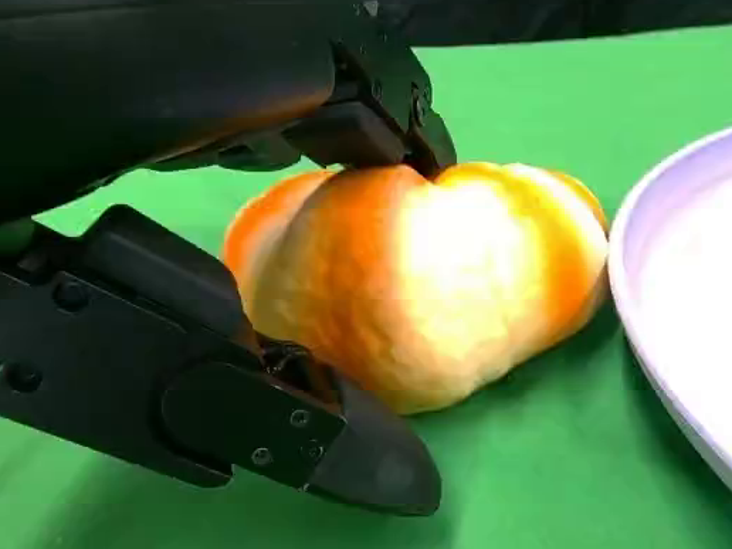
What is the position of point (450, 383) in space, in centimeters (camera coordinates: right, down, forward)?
(1.9, 2.4, 12.6)

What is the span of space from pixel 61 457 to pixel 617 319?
152mm

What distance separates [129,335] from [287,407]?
0.085 ft

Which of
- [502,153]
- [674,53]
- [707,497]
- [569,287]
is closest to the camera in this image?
[707,497]

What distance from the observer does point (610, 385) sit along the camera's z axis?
135mm

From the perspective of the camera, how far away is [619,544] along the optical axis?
0.344 ft

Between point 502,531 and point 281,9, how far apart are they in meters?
0.102

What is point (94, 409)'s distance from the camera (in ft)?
0.257

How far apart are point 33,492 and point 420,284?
109 millimetres

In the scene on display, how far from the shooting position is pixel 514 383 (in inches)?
5.54

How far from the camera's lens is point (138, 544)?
4.74 inches

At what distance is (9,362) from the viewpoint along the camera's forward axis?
7.3 cm

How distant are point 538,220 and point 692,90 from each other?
21.6cm

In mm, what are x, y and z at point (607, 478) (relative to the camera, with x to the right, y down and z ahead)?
(49, 42, 116)

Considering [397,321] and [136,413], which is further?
[397,321]

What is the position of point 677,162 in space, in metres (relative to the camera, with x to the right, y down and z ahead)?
(0.092, -0.033, 0.167)

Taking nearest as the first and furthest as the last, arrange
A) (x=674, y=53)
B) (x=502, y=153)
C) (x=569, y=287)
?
(x=569, y=287)
(x=502, y=153)
(x=674, y=53)

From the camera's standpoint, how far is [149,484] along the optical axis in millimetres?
133

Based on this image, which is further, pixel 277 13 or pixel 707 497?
pixel 707 497

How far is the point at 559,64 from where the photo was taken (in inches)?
14.22

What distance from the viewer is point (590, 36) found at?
2.322 feet

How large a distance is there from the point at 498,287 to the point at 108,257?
8.3 centimetres
